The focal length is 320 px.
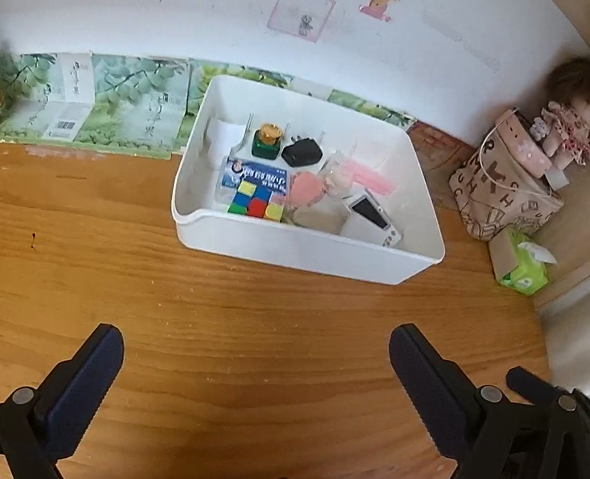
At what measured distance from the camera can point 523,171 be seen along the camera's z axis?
0.410m

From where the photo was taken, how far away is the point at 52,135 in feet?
1.116

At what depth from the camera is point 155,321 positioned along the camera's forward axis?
0.919 ft

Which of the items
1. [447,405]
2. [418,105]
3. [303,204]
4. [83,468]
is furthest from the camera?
[418,105]

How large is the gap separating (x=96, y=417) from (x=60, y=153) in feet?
1.105

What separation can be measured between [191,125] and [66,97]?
0.733ft

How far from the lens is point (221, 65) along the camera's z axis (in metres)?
0.382

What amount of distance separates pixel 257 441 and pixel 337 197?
32.7cm

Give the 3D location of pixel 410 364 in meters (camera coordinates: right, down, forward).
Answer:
(0.039, 0.041, 0.095)

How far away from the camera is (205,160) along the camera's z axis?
1.310 feet

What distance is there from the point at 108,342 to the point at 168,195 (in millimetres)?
301

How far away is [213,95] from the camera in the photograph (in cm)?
39.5

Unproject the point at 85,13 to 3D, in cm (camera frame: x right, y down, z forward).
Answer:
(-26.3, -30.3, 27.0)

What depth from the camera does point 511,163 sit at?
0.428m

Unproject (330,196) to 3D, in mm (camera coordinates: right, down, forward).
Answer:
(50, -61, 443)

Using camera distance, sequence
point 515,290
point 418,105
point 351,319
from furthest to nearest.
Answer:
point 515,290
point 418,105
point 351,319

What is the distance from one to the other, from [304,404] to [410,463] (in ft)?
0.515

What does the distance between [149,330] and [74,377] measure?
22.8 cm

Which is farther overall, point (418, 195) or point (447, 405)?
point (418, 195)

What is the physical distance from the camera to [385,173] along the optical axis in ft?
1.635

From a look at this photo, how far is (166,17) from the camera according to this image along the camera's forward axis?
0.308 metres

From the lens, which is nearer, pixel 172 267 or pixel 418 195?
pixel 172 267

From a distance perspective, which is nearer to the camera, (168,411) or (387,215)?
(168,411)
